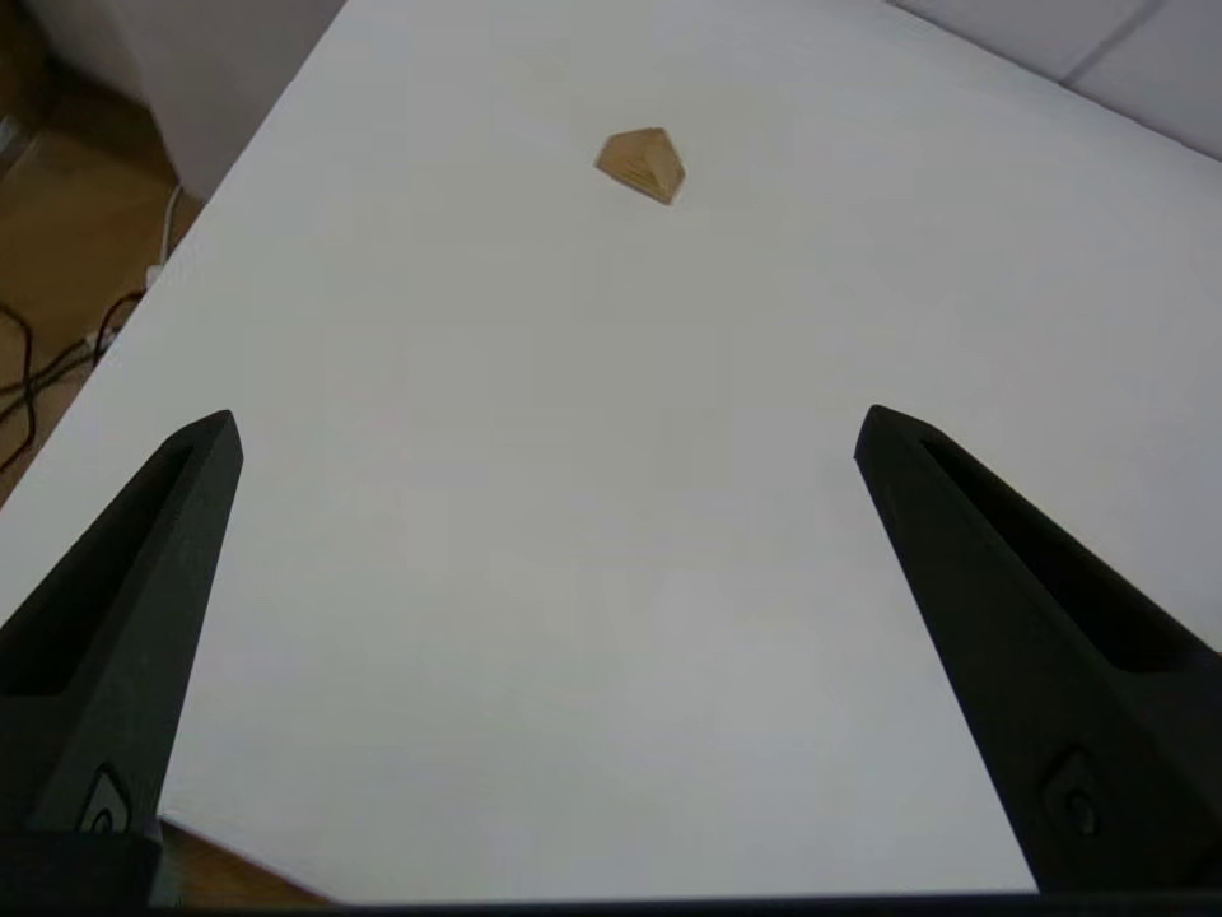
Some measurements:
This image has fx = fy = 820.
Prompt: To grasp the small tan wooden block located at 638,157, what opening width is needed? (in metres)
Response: Approx. 0.033 m.

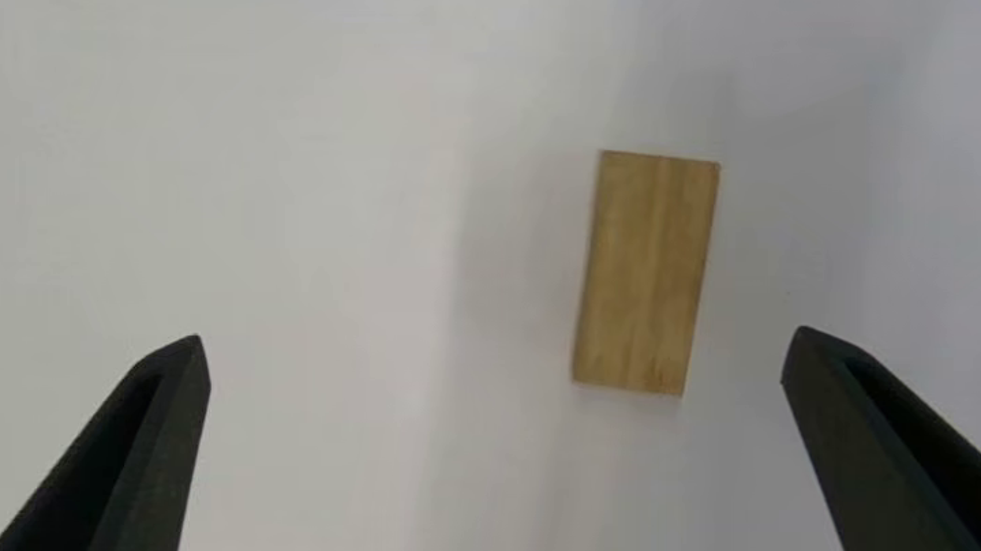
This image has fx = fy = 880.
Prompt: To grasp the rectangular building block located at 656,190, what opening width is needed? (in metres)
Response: Approx. 0.028 m.

